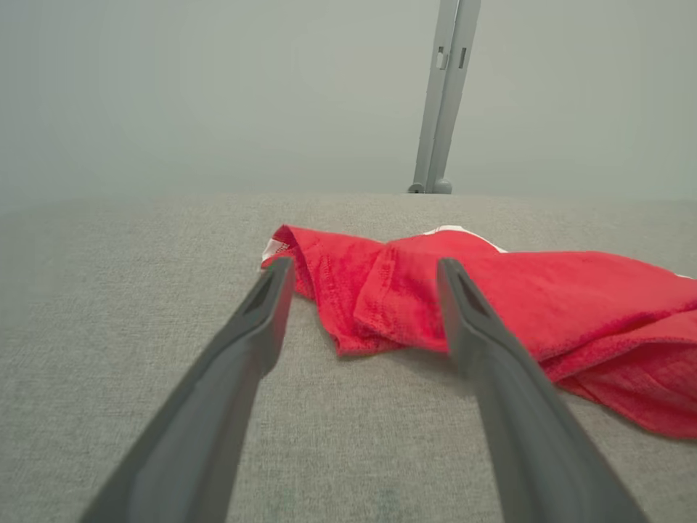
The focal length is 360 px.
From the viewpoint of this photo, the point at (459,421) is 19.7 cm away.
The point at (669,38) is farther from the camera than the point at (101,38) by 8.4 cm.
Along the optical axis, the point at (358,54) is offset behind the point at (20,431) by 42.1 cm.
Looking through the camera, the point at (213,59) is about 58.6 cm away.
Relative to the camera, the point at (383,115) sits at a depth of 67.1 cm.
